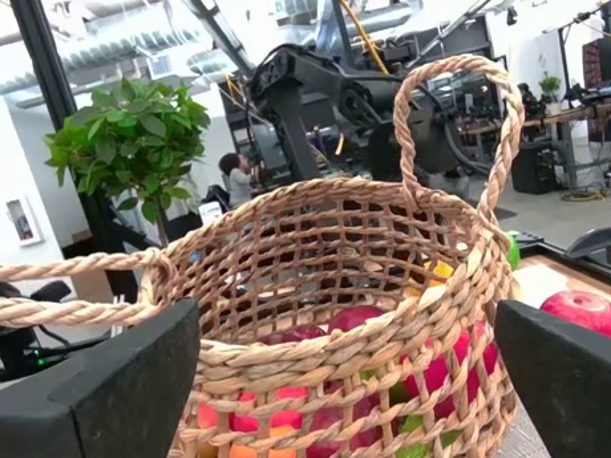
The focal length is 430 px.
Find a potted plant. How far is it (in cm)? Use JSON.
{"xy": [126, 145], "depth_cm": 56.2}
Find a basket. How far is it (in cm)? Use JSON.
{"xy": [339, 243], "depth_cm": 47.3}
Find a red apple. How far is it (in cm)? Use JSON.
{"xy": [581, 307], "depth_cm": 39.7}
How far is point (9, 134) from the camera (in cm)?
487.7
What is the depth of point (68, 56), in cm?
448.1
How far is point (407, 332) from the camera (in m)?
0.207
